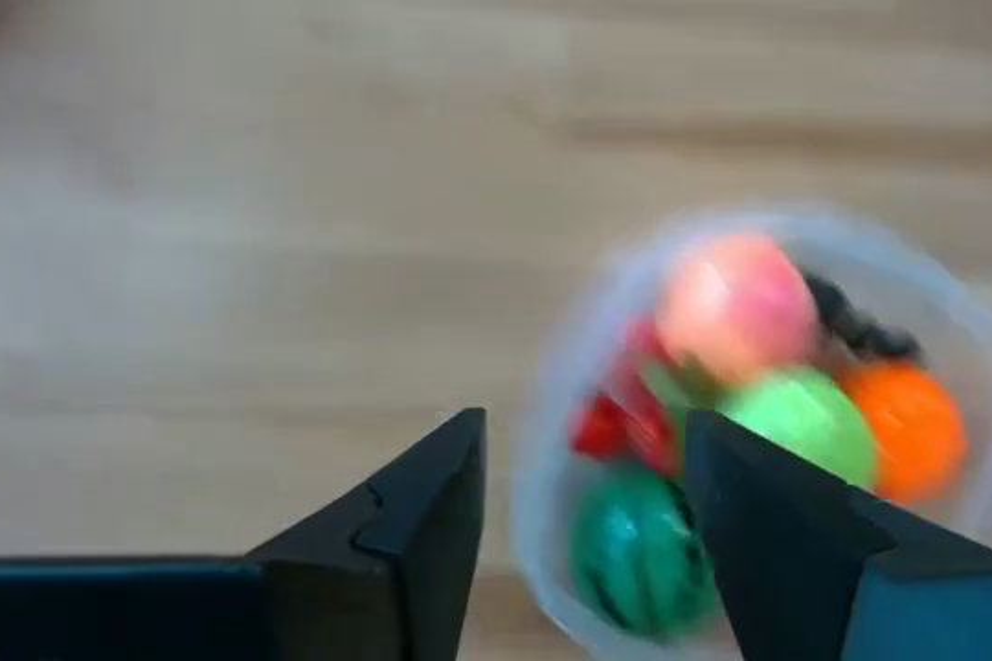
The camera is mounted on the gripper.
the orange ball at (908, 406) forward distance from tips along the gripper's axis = 8.2 centimeters
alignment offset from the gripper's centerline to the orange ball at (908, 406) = right: 11.2 centimeters, then down: 3.4 centimeters
